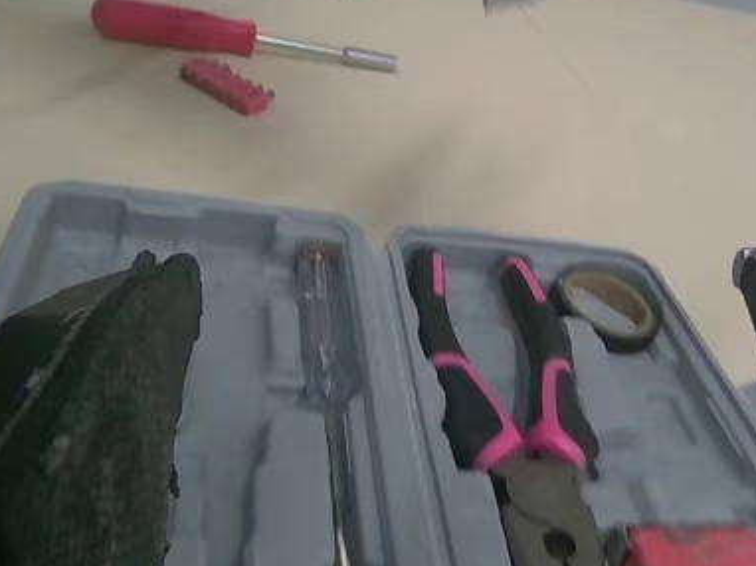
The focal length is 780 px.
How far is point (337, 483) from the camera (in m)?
0.20
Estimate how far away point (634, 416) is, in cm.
25.7
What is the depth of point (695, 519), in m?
0.22
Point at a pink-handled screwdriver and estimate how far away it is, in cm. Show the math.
Pixel: (123, 18)
Endpoints: (91, 14), (396, 60)
Apparent size = √((396 − 91)² + (60 − 14)²) = 308 px
Real size ≈ 16.9 cm
Depth = focal length × real size ÷ apparent size = 780 × 16.9 ÷ 308 = 42.8 cm
